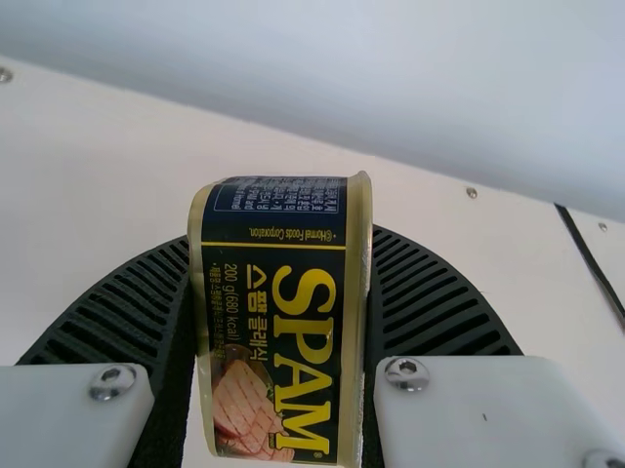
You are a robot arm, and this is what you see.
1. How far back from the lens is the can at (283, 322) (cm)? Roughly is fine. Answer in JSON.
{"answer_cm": 10}
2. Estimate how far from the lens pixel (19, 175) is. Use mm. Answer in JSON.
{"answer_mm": 237}
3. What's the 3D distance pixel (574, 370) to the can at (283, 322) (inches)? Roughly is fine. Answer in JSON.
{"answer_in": 15}
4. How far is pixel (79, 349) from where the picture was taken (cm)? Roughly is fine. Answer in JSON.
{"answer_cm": 8}
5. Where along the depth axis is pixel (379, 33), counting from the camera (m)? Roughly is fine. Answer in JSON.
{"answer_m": 0.34}
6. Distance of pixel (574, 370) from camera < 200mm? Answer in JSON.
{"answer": false}
